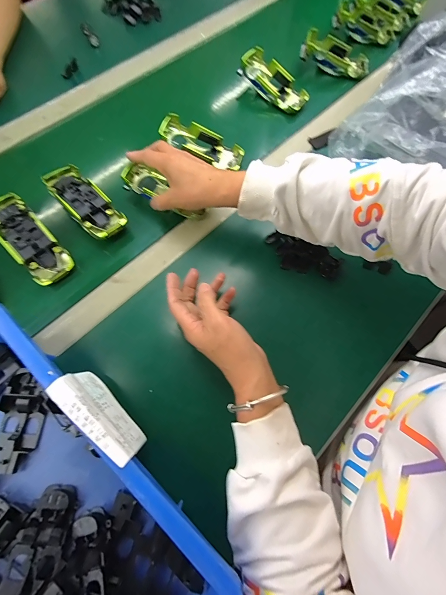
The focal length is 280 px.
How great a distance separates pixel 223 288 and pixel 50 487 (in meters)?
0.329

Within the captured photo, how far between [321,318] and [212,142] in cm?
34.5

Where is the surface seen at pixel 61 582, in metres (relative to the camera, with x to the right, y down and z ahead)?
(-0.141, 0.250, 0.250)

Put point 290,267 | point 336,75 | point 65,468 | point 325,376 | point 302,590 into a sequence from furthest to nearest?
point 336,75
point 325,376
point 290,267
point 65,468
point 302,590

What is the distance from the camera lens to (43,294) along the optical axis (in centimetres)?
38.8

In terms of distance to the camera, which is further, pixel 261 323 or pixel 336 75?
pixel 336 75

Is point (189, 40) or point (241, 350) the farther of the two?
point (189, 40)

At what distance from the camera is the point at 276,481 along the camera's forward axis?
24.6 centimetres

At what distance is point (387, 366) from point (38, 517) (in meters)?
0.410

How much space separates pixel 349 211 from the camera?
0.288m

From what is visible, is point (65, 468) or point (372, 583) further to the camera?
point (65, 468)

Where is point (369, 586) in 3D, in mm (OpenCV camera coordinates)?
(100, 197, 193)

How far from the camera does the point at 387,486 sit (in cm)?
22.2

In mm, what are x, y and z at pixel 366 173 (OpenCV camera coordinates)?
(143, -124, 274)

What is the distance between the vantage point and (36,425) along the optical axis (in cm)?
31.3

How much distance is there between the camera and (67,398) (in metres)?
0.259

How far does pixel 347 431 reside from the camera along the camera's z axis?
1.129 ft

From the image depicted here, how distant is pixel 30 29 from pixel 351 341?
3.113ft

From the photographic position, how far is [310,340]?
0.461 metres

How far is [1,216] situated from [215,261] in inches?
12.11

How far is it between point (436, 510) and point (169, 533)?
19.4cm

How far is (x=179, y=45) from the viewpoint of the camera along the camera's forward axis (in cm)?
57.6

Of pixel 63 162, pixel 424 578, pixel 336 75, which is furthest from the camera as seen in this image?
pixel 63 162
